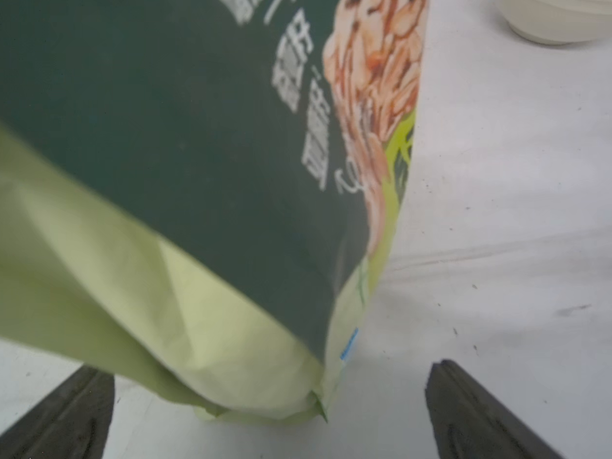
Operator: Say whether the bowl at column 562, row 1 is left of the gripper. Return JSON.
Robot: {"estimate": false}
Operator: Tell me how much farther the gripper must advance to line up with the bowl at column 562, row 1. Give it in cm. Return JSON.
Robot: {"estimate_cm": 16.6}
